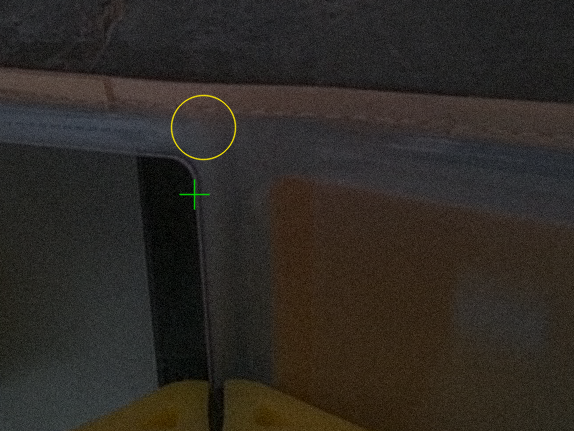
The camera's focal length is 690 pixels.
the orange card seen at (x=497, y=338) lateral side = Right
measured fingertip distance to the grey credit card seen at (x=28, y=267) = 4.0 cm
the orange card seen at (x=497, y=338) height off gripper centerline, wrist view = 1.9 cm up
